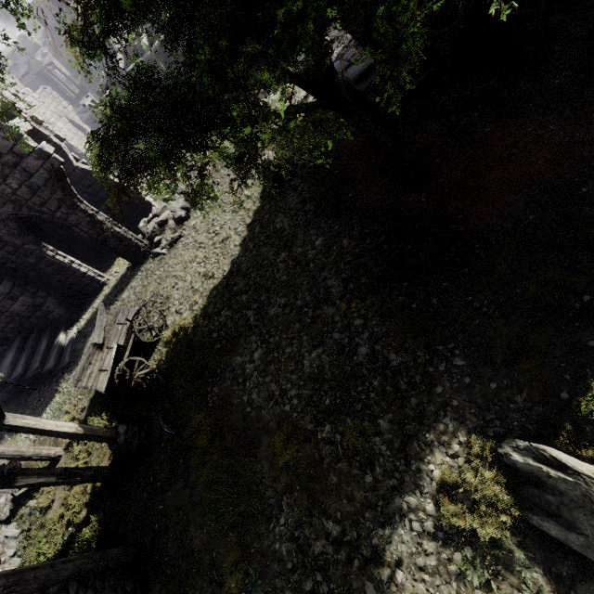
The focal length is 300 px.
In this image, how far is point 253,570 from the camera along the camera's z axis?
19.8ft

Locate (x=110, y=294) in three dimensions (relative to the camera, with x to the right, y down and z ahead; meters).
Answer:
(-8.81, -0.11, 14.06)

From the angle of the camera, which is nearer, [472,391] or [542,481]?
[542,481]

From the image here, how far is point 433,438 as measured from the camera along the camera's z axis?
5492 millimetres

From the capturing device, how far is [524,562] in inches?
168

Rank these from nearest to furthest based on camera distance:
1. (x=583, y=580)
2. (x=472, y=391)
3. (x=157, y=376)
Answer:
(x=583, y=580) → (x=472, y=391) → (x=157, y=376)

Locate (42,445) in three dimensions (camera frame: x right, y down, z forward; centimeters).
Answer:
(-978, 572, 1141)

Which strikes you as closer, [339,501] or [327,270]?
[339,501]

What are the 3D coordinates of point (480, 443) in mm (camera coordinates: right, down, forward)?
(3093, 2467, 5012)

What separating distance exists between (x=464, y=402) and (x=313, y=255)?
18.2 ft

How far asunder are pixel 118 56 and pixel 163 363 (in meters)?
22.2

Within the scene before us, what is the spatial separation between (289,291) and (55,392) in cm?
1141

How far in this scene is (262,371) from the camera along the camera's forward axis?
8.14 metres

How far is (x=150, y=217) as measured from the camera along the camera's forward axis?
14.6 m

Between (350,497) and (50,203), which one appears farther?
(50,203)

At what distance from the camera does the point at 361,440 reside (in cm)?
604

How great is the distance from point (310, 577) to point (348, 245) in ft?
24.7

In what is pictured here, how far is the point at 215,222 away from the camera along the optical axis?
12844 millimetres

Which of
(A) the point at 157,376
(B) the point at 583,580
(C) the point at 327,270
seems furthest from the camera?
(A) the point at 157,376

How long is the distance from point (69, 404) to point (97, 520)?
193 inches

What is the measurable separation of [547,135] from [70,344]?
1865 cm

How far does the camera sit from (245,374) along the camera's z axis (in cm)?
838

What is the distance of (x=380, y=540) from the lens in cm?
519
